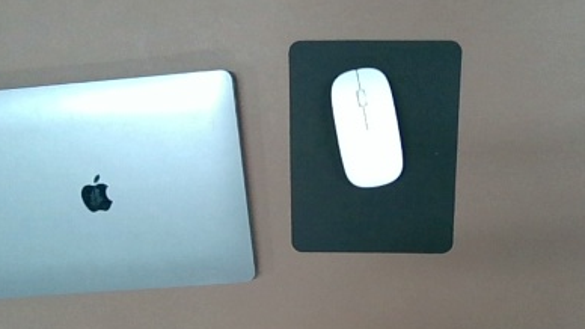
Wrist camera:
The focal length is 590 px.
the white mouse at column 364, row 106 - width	5.7 centimetres.
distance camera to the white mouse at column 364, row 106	53.8 centimetres.
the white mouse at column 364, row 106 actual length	10.9 centimetres.
